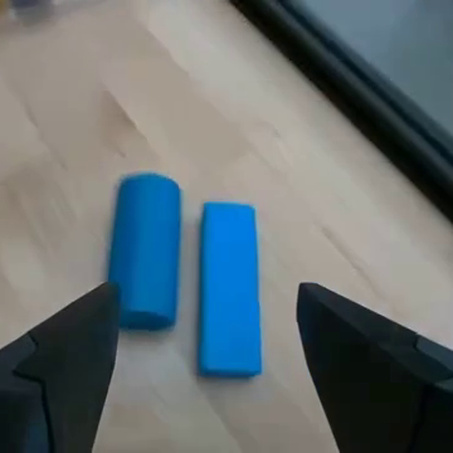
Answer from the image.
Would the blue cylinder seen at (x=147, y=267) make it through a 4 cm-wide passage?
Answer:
yes
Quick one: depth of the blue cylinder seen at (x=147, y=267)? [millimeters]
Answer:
159 mm
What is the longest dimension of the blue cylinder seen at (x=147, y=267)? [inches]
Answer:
2.6 in
